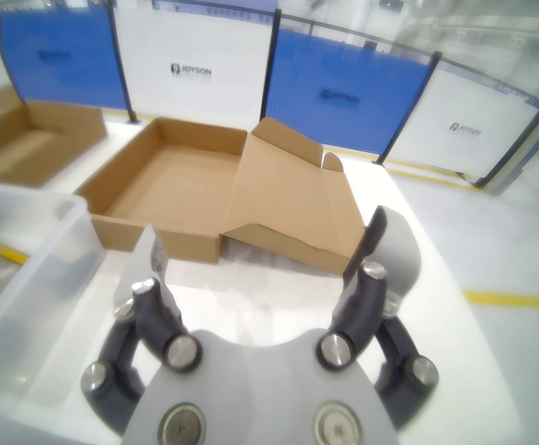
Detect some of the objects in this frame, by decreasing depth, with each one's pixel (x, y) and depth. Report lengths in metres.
- white barrier panel: [459, 123], 2.134 m
- blue barrier panel: [333, 92], 2.002 m
- white barrier panel: [206, 69], 1.930 m
- open brown cardboard box: [269, 187], 0.364 m

